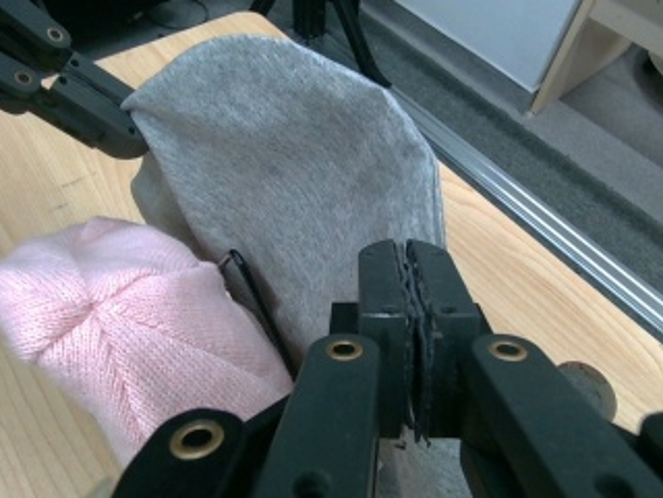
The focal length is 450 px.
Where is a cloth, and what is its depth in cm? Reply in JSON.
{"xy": [114, 312], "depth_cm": 12.7}
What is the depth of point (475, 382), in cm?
6.8
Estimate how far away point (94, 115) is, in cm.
16.6
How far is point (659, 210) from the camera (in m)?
1.222
